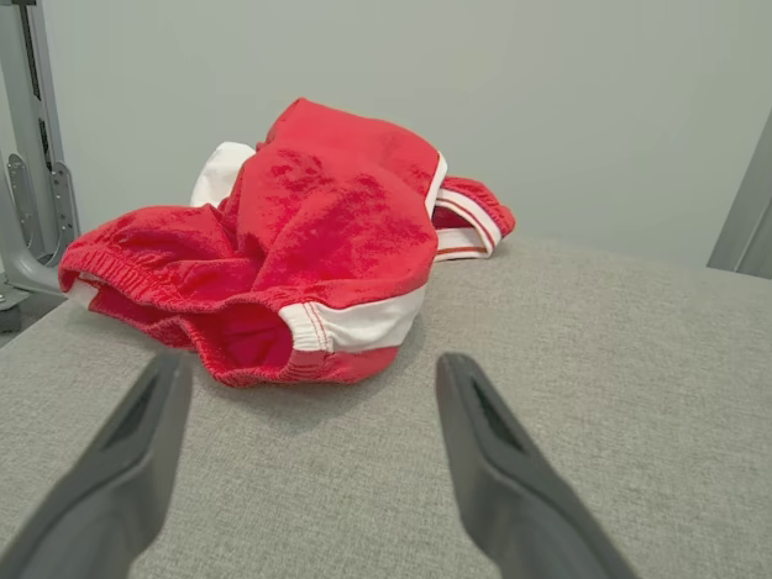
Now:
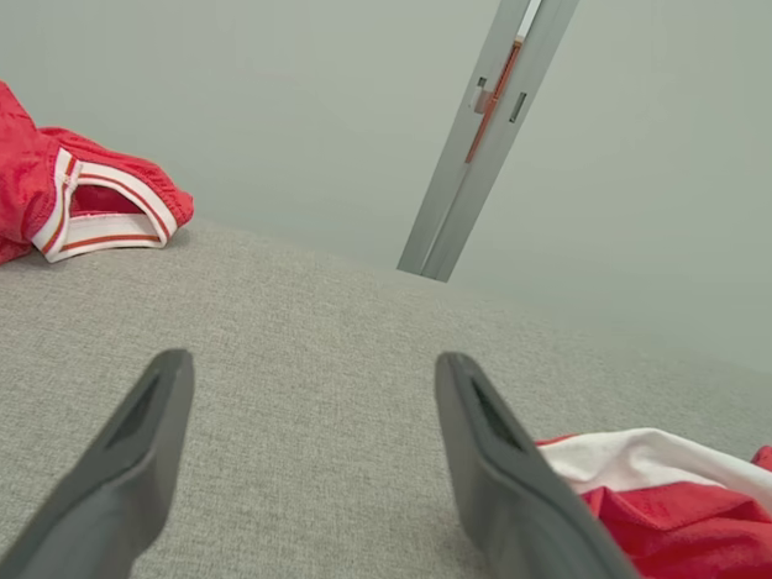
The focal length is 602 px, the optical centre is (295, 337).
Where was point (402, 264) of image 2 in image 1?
[712, 263]
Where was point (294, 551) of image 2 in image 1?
[689, 524]
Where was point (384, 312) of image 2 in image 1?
[729, 310]
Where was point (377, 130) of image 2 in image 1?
[678, 127]
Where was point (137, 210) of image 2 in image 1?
[467, 224]
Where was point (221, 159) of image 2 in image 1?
[504, 177]
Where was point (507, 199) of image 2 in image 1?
out of view
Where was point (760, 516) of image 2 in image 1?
out of view
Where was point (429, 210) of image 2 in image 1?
[743, 207]
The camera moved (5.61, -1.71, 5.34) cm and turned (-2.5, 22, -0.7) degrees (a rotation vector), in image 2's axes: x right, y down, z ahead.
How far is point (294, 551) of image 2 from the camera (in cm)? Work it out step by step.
In image 1: (689, 524)
Lens distortion: small
Corrected for the turn = (689, 524) rotated by (2.5, -22, 0.7) degrees = (410, 473)
Parallax in x = 410 - 294 = 116 px
Pixels from centre = 410 - 295 = 115 px
Depth = (focal length × move right - pixels from centre × move ahead) / parallax = (602 × 5.61 - 115 × 5.34) / 116 = (3377.22 - 614.1) / 116 = 2763.12 / 116 = 23.8 cm
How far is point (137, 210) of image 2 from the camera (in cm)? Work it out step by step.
In image 1: (467, 224)
Lens distortion: small
Corrected for the turn = (467, 224) rotated by (2.5, -22, 0.7) degrees = (233, 201)
Parallax in x = 233 - 137 = 96 px
Pixels from centre = 233 - 295 = -62 px
Depth = (focal length × move right - pixels from centre × move ahead) / parallax = (602 × 5.61 - (-62) × 5.34) / 96 = (3377.22 - (-331.08)) / 96 = 3708.3 / 96 = 38.6 cm
